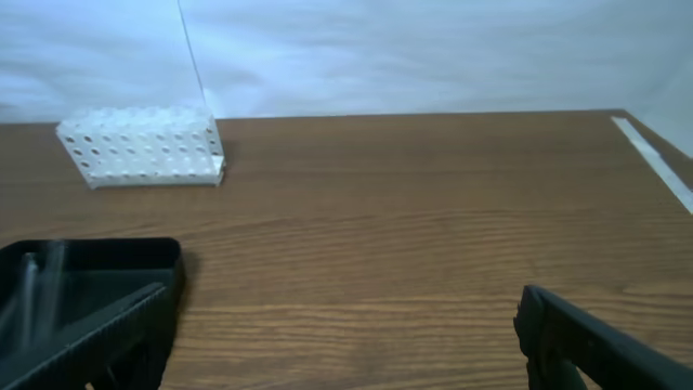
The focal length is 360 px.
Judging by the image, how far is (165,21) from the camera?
20.47 inches

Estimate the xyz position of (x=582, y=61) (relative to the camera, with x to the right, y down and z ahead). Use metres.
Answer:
(0.405, -0.234, 0.600)

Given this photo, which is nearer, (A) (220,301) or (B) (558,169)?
(A) (220,301)

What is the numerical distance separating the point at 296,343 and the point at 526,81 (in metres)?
0.580

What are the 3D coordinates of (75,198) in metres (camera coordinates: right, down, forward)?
(-0.362, 0.001, 0.472)

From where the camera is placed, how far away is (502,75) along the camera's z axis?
60.9 centimetres

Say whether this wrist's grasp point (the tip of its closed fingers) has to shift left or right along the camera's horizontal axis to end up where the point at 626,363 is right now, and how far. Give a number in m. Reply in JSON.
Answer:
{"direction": "right", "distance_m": 0.050}

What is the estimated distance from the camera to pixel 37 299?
0.355 m

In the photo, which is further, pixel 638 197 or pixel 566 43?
pixel 566 43

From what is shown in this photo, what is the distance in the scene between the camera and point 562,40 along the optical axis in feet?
1.883

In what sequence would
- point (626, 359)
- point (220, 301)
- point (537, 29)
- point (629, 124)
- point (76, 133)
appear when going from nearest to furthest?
point (626, 359) → point (220, 301) → point (76, 133) → point (537, 29) → point (629, 124)

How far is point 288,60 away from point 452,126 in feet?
0.975

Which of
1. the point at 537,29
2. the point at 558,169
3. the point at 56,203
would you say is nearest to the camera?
the point at 56,203

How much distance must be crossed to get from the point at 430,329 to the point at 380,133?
351mm

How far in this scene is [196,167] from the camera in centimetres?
47.5

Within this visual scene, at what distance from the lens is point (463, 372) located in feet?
1.000

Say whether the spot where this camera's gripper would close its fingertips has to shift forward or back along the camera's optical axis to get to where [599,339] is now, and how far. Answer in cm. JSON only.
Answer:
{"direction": "back", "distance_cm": 3.0}

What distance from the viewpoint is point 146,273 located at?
37.8 cm

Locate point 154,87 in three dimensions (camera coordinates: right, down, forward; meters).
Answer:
(-0.316, -0.185, 0.585)

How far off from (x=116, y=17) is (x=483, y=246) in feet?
1.962

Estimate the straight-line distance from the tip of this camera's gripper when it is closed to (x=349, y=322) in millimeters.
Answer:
255

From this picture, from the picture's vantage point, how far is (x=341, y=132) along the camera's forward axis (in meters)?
0.598

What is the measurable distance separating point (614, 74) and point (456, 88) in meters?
0.279

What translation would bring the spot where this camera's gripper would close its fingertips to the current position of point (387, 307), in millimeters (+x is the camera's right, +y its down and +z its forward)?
(42, 77, 252)

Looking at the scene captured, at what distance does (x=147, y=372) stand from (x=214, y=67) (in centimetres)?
56.7

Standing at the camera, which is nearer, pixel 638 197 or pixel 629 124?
pixel 638 197

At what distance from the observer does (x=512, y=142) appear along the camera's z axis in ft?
1.896
